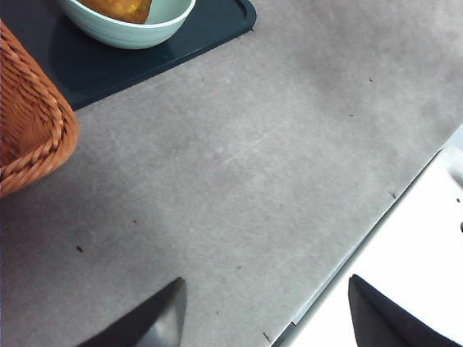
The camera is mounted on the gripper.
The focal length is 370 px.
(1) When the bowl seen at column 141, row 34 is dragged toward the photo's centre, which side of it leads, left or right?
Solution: Right.
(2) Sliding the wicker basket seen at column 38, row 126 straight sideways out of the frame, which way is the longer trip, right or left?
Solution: Right.
